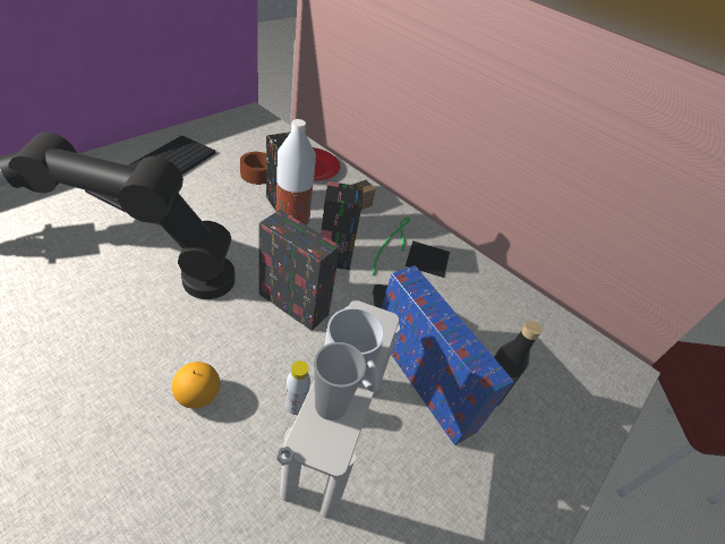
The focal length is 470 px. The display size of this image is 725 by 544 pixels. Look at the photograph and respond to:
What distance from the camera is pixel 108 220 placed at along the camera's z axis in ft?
3.820

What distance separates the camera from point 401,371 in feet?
3.244

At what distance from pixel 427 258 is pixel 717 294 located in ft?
2.277

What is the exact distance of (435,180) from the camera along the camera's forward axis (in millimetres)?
1546

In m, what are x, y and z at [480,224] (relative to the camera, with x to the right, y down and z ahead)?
(0.381, -0.151, 1.502)

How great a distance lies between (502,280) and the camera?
1.234 m

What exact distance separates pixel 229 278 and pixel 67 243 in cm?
40.3

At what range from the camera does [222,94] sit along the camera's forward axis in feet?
5.162

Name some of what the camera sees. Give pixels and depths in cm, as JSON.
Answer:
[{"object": "cup", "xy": [337, 371], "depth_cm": 65.3}, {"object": "box", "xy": [342, 219], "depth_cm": 105.8}, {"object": "bottle", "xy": [296, 173], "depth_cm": 107.0}]

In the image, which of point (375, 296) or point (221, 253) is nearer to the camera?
point (221, 253)

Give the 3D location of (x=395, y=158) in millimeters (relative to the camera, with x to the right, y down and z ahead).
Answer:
(116, -395, 1620)

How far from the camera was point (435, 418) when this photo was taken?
0.924 meters

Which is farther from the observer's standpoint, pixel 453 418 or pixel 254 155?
pixel 254 155

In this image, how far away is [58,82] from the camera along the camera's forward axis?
118.8 centimetres

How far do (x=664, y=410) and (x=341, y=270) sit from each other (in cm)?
180.4

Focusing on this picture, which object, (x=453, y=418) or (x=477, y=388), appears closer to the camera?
(x=477, y=388)

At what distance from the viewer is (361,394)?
2.268 feet

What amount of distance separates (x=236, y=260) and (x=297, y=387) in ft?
1.444
